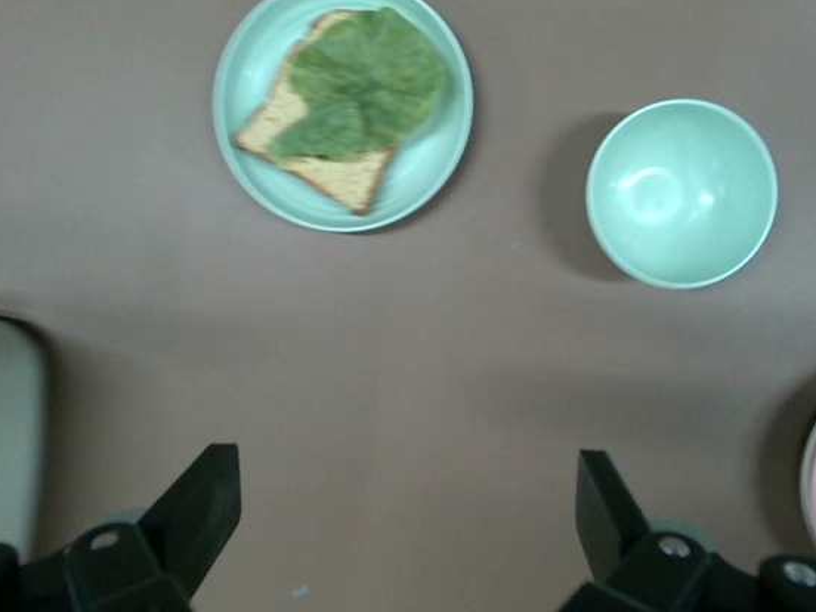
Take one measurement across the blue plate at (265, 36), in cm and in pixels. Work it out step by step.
Physical span ≈ 20.1 cm
Opposite edges: (213, 102), (472, 102)
Span in the image = 472 − 213 = 259 px
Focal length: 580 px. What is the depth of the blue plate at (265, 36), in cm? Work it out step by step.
Distance from the camera = focal length × physical span ÷ span in the image = 580 × 20.1 ÷ 259 = 45.0 cm
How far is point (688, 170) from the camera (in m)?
0.44
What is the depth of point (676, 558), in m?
0.10
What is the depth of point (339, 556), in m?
0.47
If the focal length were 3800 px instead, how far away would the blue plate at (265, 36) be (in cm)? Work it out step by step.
Distance from the camera = focal length × physical span ÷ span in the image = 3800 × 20.1 ÷ 259 = 294.9 cm
